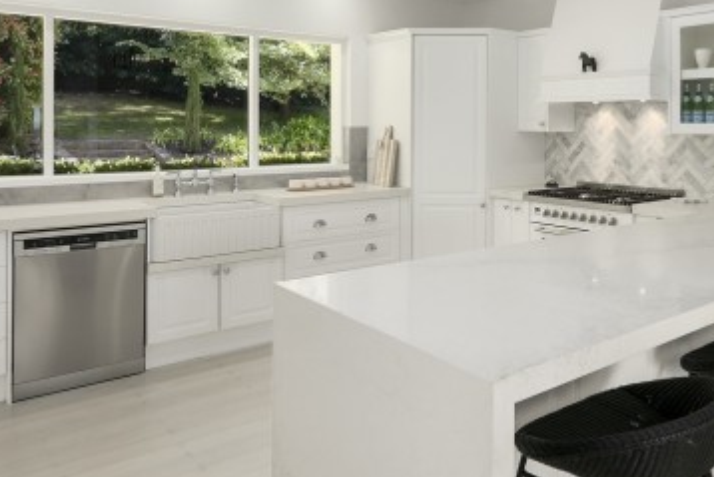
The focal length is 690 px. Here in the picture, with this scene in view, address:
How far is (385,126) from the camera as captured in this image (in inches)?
213

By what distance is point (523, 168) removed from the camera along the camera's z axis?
531 cm

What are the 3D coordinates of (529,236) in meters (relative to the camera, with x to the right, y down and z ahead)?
(1.22, -0.02, 4.73)

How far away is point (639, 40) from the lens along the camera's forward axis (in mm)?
3993

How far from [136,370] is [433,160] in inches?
91.3

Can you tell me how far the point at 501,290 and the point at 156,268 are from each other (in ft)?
9.33

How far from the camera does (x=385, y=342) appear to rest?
1.67m

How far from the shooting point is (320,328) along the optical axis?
1.95 metres

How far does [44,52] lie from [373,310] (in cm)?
352

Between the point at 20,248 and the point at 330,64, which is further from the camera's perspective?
the point at 330,64

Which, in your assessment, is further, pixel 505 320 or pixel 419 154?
pixel 419 154

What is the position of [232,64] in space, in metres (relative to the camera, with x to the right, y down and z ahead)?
(-0.87, -1.28, 5.15)

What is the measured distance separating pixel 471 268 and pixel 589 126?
322 cm

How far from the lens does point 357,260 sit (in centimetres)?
503

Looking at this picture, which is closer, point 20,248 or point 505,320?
point 505,320

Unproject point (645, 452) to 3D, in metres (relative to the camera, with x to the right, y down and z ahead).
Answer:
(0.59, 0.43, 1.39)

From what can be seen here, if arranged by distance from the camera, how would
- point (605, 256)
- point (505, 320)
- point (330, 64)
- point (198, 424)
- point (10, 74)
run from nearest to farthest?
point (505, 320) → point (605, 256) → point (198, 424) → point (10, 74) → point (330, 64)

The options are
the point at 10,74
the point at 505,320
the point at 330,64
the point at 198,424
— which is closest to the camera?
the point at 505,320

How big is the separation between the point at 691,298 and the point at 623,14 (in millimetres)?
2937

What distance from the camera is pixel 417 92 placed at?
5095 mm

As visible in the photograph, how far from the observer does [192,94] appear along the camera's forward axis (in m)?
5.06

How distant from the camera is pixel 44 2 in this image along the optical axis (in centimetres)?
434

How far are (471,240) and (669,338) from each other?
3529 millimetres
